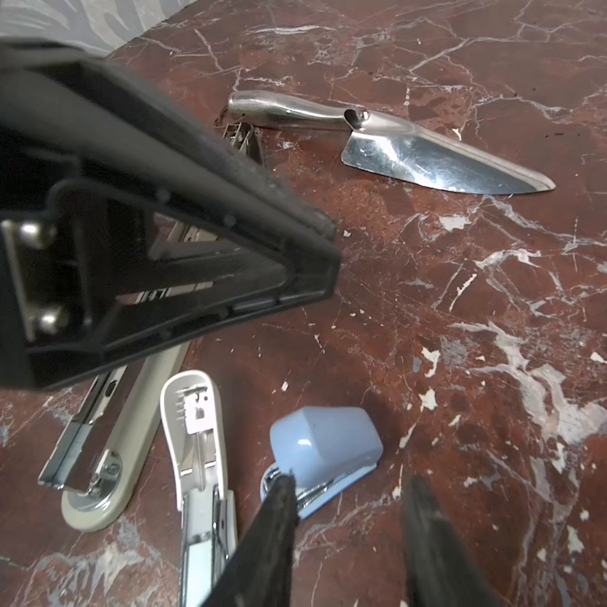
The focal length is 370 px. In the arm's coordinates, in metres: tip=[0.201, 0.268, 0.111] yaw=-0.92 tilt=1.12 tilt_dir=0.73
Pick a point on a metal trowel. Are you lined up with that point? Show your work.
Metal trowel: at (396, 149)
Where the gripper would land if lowered vertically: (376, 533)
Gap right in the image ~ 0.033 m
Gap up in the image ~ 0.239 m
Image right, in the arm's axes = (cos(yaw), sin(yaw)) = (cos(-0.92), sin(-0.92)) = (0.606, -0.796)
Image up, in the arm's axes = (-sin(yaw), cos(yaw)) = (0.796, 0.606)
Move = gap right * image right + gap up * image up = 0.033 * (0.606, -0.796) + 0.239 * (0.796, 0.606) = (0.210, 0.119) m
New position = tip + move = (0.201, 0.268) + (0.210, 0.119) = (0.411, 0.387) m
Distance to move = sqrt(0.210**2 + 0.119**2) = 0.241 m
Lined up (within 0.02 m)? 0.241 >= 0.02, so no
